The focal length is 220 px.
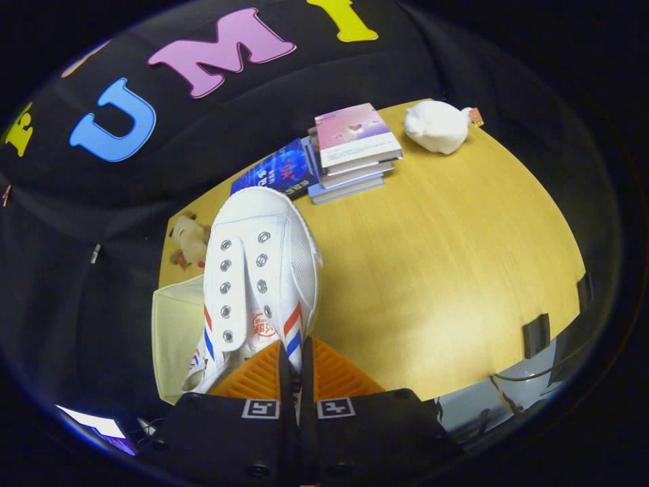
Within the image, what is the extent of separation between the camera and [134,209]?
75.0 centimetres

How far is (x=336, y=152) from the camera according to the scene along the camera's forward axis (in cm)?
41.7

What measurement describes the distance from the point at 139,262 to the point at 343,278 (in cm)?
117.5

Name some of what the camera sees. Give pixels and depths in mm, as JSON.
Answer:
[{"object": "plush toy", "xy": [190, 240], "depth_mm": 570}, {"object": "pale storage box", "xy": [172, 339], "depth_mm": 341}, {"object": "wooden table", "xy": [441, 270], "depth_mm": 321}, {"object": "white shoe", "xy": [259, 270], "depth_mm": 133}]

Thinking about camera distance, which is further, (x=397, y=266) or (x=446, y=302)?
(x=397, y=266)

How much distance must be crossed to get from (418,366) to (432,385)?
4.6 cm

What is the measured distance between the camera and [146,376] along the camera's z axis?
60.5 centimetres

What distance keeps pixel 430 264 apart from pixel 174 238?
0.748 metres

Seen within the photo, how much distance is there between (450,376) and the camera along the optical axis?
22.4cm

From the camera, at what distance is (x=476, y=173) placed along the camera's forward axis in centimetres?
37.3

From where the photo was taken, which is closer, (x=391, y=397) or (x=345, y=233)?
(x=391, y=397)

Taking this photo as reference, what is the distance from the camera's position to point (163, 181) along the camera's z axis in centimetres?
68.6

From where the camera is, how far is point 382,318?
32.4 cm

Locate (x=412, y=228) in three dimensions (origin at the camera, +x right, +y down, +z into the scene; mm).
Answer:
(160, -32, 382)

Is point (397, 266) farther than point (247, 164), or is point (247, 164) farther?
point (247, 164)

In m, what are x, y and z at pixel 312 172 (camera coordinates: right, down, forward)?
(-0.023, -0.178, 0.459)

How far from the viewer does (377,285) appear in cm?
35.6

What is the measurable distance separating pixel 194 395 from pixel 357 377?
7.4 centimetres
